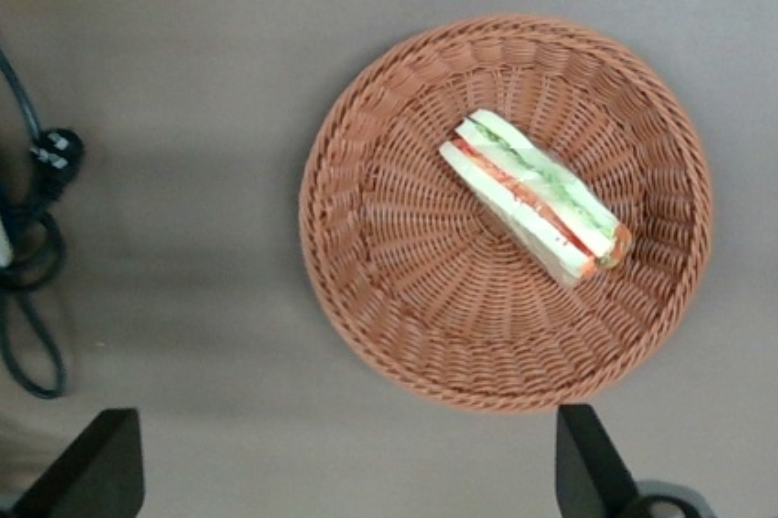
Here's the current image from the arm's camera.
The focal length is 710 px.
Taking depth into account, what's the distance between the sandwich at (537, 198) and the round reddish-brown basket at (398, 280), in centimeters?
13.9 cm
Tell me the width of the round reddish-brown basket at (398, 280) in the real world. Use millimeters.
293 mm
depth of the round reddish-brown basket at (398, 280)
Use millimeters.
563 mm
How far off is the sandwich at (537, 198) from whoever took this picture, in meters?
0.495 m
